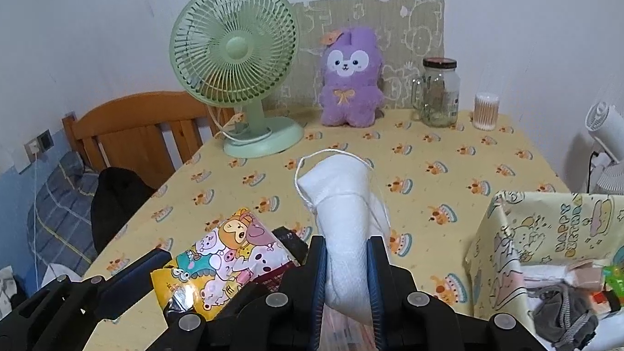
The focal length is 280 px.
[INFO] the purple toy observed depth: 56.4 cm
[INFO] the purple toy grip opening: 11.6 cm
